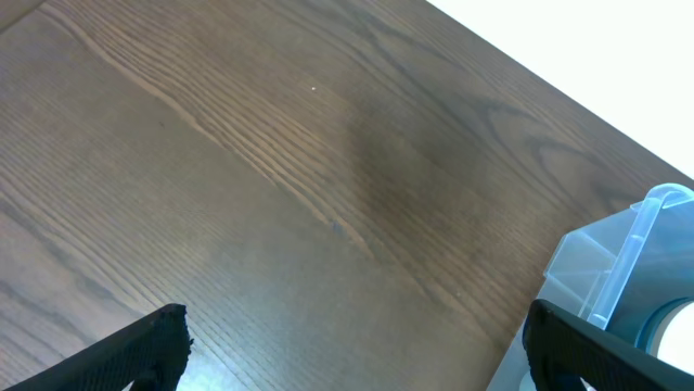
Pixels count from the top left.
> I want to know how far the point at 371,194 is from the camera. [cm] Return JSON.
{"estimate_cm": 42.0}
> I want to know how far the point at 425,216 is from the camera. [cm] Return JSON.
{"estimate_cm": 42.2}
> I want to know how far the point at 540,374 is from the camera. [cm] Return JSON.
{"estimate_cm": 8.2}
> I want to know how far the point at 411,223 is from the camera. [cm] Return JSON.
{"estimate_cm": 41.7}
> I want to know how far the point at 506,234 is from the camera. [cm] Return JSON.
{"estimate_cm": 43.0}
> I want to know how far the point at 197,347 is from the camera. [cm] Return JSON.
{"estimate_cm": 35.1}
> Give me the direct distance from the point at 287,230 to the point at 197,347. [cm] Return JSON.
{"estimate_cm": 14.7}
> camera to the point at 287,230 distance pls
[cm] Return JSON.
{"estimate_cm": 39.4}
